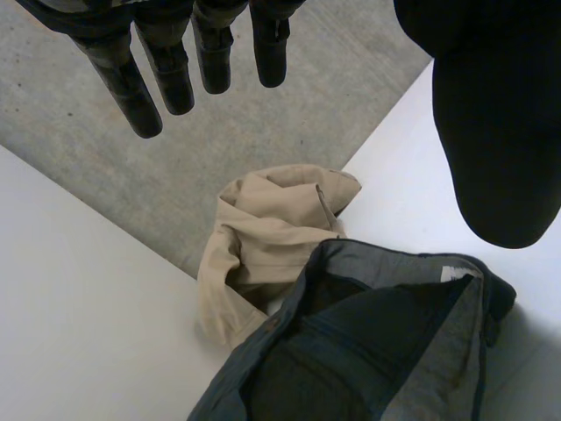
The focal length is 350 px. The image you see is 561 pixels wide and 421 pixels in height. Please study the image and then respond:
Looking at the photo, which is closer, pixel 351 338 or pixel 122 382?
pixel 351 338

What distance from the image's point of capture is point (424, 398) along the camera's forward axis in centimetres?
17.7

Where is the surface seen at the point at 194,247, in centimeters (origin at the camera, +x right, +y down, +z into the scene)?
(-18.0, 7.1, 71.0)

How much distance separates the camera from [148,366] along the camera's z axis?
1.384 ft

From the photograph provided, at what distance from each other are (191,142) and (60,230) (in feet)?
0.890

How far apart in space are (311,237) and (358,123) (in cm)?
38.7

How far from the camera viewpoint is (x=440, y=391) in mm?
175

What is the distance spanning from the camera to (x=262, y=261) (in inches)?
17.95

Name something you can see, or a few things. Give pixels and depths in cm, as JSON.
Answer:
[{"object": "tan garment", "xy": [264, 238], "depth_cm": 42.4}]

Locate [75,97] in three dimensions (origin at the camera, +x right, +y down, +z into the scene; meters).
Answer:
(-0.376, -0.212, 0.624)

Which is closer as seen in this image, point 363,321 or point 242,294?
point 363,321

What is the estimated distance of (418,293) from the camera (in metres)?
0.215

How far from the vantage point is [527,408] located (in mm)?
170

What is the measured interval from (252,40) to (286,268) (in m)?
0.448

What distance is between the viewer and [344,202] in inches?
21.51

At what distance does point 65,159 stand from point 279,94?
0.424 meters

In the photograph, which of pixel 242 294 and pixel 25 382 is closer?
pixel 25 382

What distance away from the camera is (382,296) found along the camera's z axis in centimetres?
23.6
